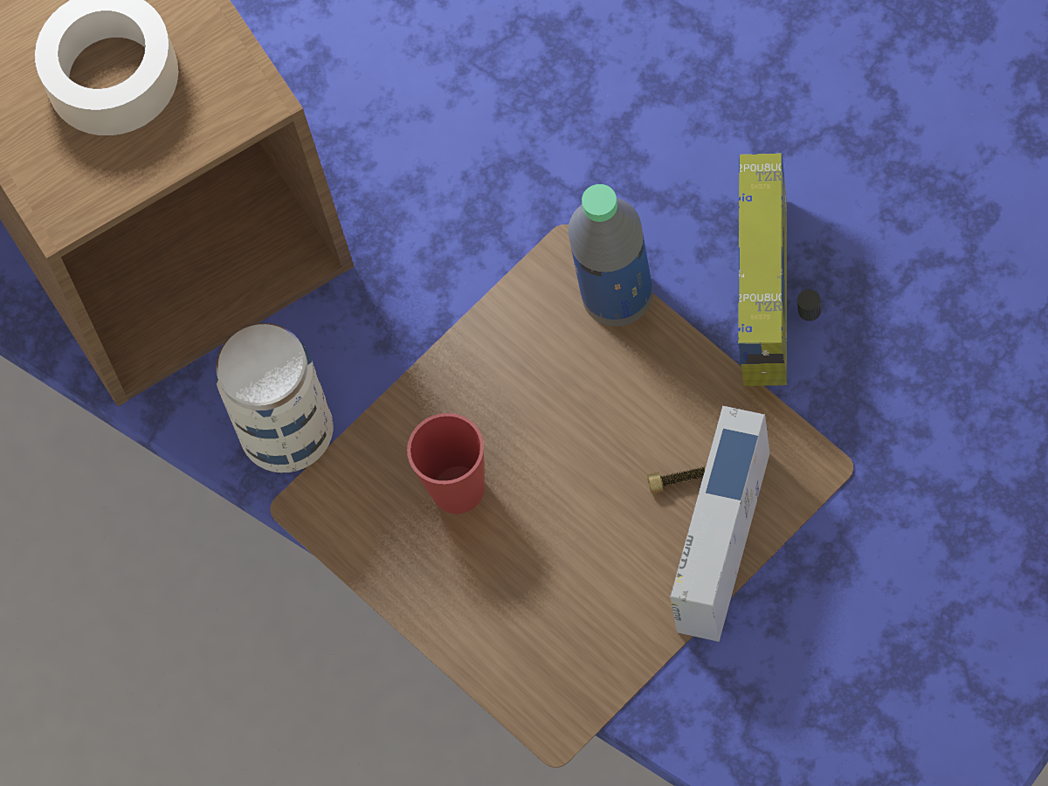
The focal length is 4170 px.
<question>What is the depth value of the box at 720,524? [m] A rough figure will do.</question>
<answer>3.6 metres</answer>
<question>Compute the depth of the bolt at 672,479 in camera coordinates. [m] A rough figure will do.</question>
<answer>3.7 metres</answer>
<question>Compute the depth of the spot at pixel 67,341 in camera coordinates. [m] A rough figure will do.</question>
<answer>3.8 metres</answer>
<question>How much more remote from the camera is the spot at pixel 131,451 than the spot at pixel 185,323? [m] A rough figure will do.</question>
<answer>1.0 metres</answer>
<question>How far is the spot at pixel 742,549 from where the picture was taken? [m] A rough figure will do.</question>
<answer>3.7 metres</answer>
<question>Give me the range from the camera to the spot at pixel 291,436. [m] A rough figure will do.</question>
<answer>3.7 metres</answer>
